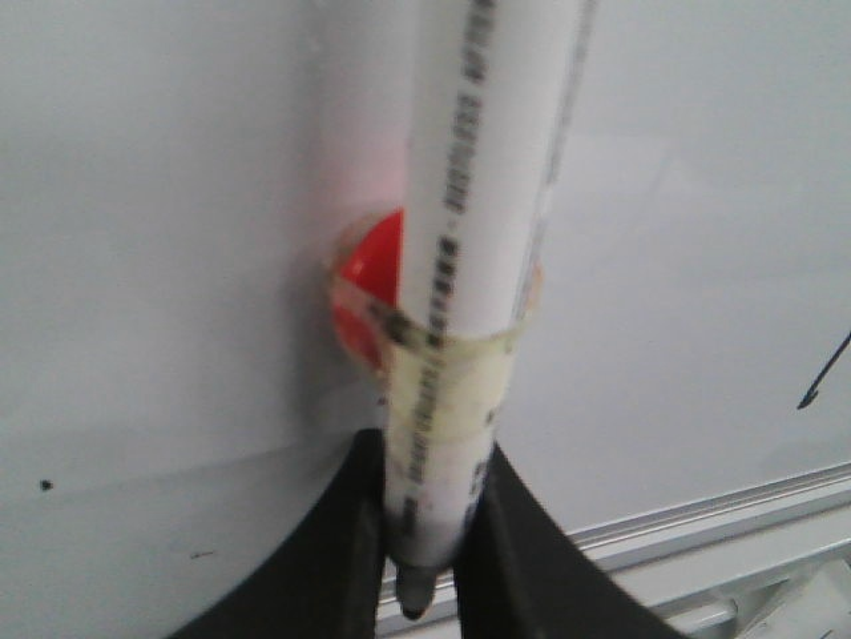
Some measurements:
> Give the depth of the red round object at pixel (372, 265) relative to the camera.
9.1 centimeters
